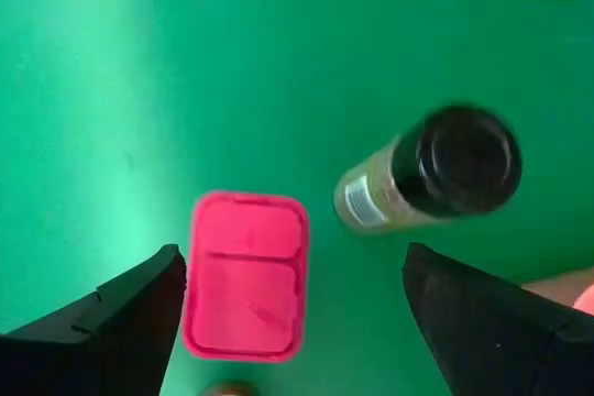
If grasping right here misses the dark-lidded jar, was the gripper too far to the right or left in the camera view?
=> left
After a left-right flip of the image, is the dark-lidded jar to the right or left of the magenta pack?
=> left
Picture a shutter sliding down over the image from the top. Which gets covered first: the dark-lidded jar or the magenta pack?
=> the dark-lidded jar
